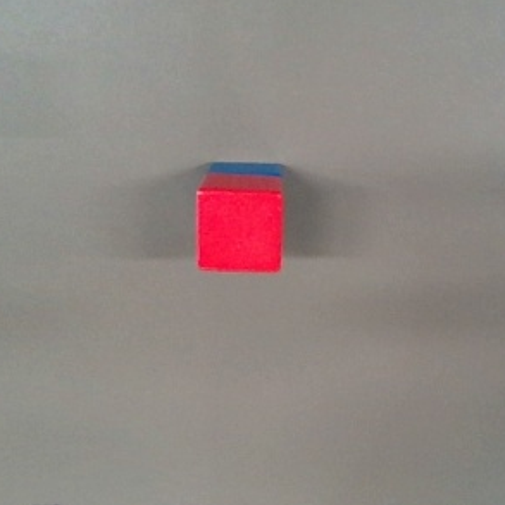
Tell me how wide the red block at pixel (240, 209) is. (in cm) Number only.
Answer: 4.8
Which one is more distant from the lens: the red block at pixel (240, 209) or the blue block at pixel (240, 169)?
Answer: blue block
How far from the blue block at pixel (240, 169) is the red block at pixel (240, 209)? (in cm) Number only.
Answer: 7.1
